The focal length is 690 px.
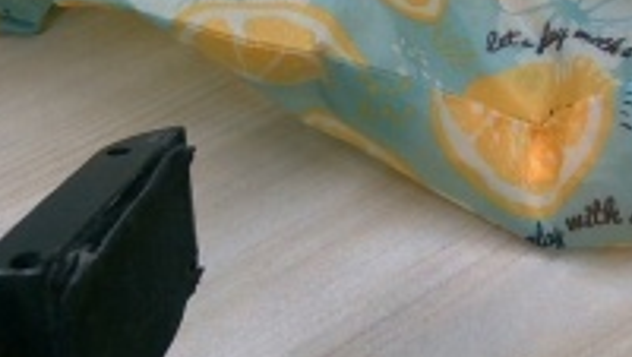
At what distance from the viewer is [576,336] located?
0.445 feet

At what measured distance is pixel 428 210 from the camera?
0.152 metres

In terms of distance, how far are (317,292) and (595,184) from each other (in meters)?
0.061

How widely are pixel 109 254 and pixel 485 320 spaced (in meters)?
0.089

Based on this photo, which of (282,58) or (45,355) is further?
(282,58)

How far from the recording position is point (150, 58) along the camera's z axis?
0.593ft

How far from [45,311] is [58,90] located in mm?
125

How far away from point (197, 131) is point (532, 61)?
0.263ft

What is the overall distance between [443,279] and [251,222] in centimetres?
4.4

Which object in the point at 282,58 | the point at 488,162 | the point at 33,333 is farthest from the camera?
the point at 488,162

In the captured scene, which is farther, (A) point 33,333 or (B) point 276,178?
(B) point 276,178

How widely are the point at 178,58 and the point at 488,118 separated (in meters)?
0.083

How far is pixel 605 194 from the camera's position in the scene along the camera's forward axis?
13.2 centimetres

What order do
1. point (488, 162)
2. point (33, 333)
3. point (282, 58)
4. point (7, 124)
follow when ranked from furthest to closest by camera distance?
1. point (7, 124)
2. point (488, 162)
3. point (282, 58)
4. point (33, 333)

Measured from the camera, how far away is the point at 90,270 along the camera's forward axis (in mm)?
69

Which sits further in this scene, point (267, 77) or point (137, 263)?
point (267, 77)

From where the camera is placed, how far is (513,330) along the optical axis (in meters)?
0.138

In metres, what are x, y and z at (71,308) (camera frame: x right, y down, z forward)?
(-0.022, 0.011, 0.066)

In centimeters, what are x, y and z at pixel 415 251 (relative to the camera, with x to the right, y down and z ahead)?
(2.2, 1.5, 14.8)

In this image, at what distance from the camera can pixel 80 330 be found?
2.69 inches

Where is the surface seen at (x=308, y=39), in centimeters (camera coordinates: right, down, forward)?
(-0.1, -2.4, 11.8)

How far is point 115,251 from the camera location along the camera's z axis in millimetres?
74

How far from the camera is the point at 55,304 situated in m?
0.065
